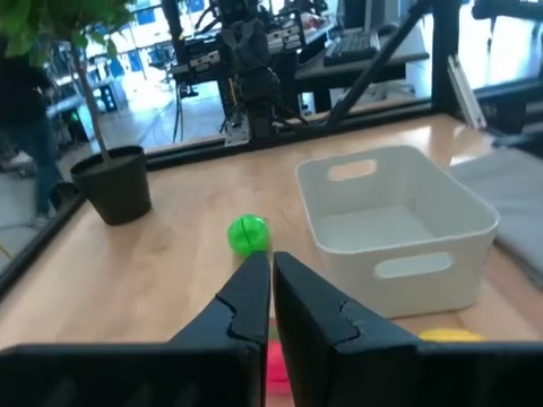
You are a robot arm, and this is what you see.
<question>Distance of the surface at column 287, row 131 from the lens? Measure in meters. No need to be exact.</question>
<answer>approx. 0.78 m</answer>
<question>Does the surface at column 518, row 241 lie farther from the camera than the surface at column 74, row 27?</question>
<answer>no</answer>
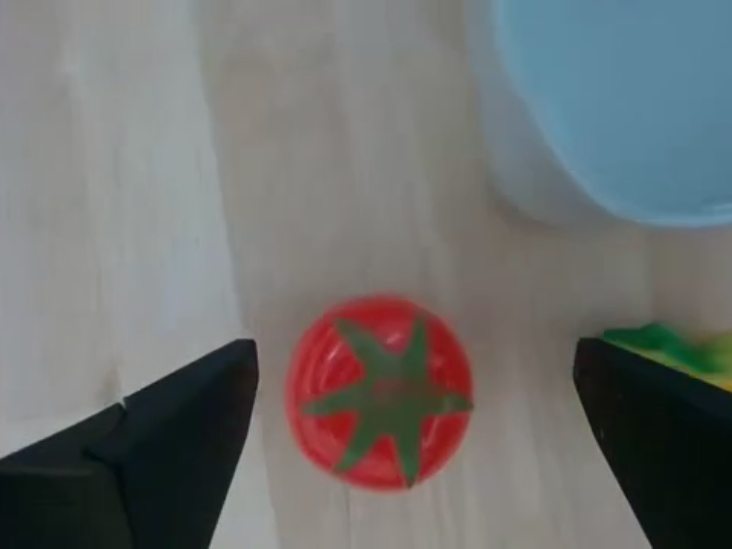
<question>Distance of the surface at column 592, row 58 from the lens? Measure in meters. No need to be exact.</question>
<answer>approx. 0.17 m</answer>
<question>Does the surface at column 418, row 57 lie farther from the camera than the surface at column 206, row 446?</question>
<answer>yes</answer>
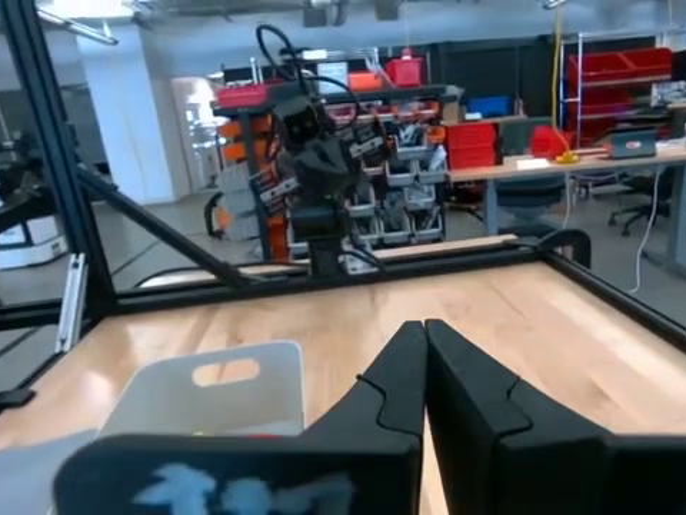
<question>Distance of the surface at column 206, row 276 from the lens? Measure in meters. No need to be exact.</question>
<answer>approx. 0.81 m</answer>
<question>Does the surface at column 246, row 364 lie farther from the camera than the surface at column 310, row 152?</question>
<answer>no</answer>
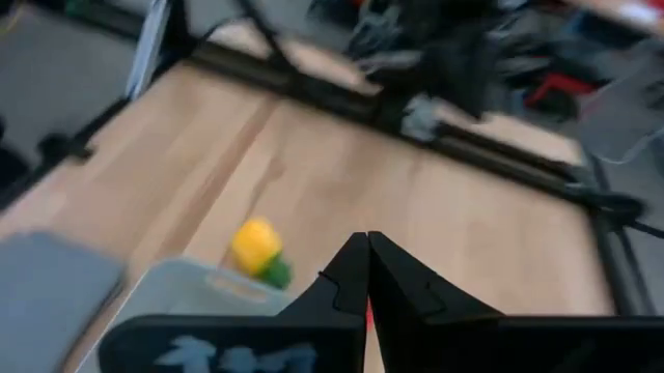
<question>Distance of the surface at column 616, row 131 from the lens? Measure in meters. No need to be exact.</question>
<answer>approx. 2.48 m</answer>
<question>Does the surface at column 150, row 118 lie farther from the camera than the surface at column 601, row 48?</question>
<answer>no</answer>
